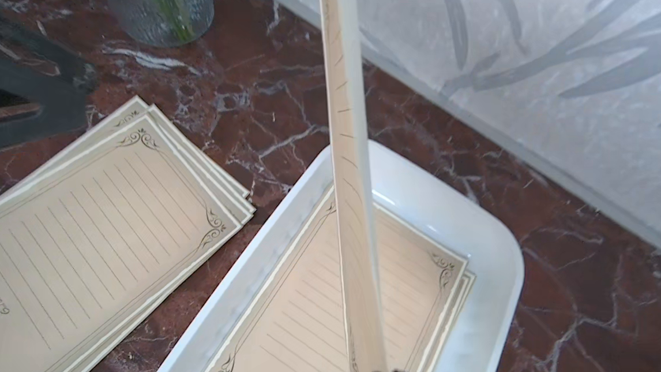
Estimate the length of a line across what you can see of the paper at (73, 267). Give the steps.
True span ≈ 18.6 cm
Opposite edges: (22, 186), (116, 335)
Span in the image = √((116 − 22)² + (335 − 186)²) = 176 px
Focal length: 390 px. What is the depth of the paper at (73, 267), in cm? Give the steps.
Depth = focal length × true span / span in the image = 390 × 18.6 / 176 = 41.2 cm
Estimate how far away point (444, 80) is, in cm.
58.6
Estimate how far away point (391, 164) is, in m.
0.45
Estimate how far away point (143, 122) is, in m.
0.47
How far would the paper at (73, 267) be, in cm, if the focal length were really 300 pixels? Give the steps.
Depth = focal length × true span / span in the image = 300 × 18.6 / 176 = 31.7 cm
